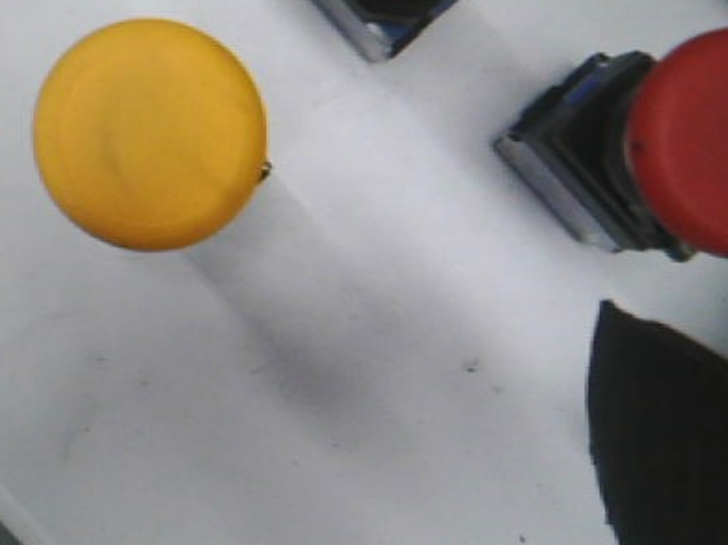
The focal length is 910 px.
[request] How far does the surface at (226, 438) lie from the point of view of this shot, in meters?
[reply] 0.219 m
[request] Along the viewing direction, how far away is the surface at (412, 47), in meters?
[reply] 0.219 m
[request] i need the depth for the surface at (447, 371)
Measure in meters.
[reply] 0.226 m
